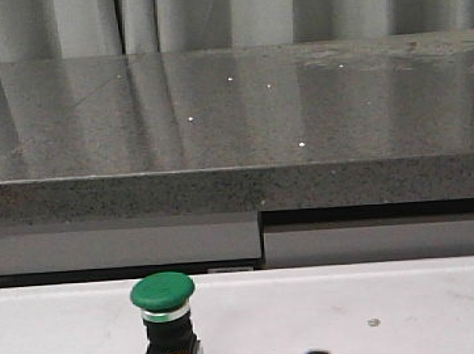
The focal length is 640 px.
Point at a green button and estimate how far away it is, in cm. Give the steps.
Position in the image: (163, 291)
Edge pixels: (131, 291), (193, 291)
Apparent size = 193 − 131 = 62 px
Physical size ≈ 3.7 cm
Distance = focal length × physical size ÷ apparent size = 640 × 3.7 ÷ 62 = 38.2 cm
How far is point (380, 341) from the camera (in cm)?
46.0
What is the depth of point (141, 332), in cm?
49.3
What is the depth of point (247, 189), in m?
0.53
